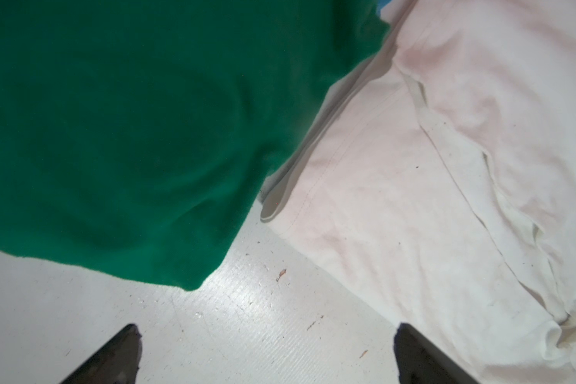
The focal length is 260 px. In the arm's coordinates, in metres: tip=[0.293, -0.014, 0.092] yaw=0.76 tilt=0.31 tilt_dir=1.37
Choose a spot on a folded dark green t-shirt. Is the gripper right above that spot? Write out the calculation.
Folded dark green t-shirt: pixel (74, 105)
Going straight down, the gripper lands at: (231, 238)
Offset right in the picture ≈ -0.060 m
Offset up in the picture ≈ 0.078 m
Picture right, in the arm's axes = (cos(yaw), sin(yaw)) = (cos(0.76), sin(0.76)) = (0.725, 0.689)
Picture up, in the arm's axes = (-sin(yaw), cos(yaw)) = (-0.689, 0.725)
Move = offset right × picture right + offset up × picture up = -0.060 × (0.725, 0.689) + 0.078 × (-0.689, 0.725) = (-0.097, 0.015) m
New position = tip + move = (0.293, -0.014) + (-0.097, 0.015) = (0.196, 0.001) m
Distance to move = √((-0.097)² + 0.015²) = 0.098 m
Lined up (within 0.02 m)? 0.098 ≥ 0.02, so no
